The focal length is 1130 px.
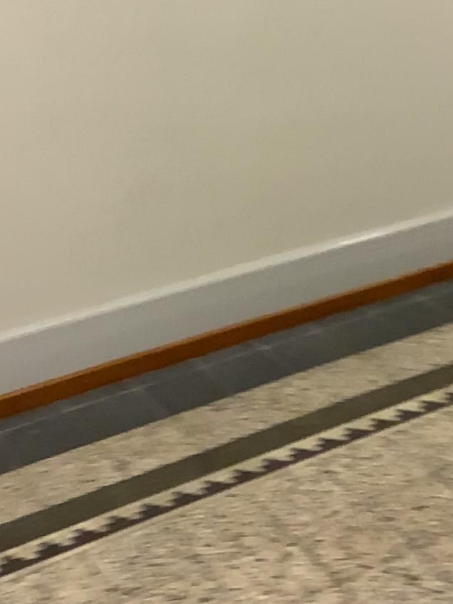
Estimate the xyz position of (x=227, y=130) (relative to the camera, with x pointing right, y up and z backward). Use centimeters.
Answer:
(0, 50, -326)

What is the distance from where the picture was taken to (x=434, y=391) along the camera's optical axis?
10.1 ft

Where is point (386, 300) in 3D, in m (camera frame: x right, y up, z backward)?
(0.51, 0.00, -3.60)

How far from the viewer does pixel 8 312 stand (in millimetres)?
3090

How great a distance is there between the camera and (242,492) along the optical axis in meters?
2.71

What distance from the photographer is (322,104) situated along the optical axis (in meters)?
3.38

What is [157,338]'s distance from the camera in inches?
131

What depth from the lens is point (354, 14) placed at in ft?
10.9

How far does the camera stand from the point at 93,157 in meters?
3.08

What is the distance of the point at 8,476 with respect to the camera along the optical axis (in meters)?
2.82

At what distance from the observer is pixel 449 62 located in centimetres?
358
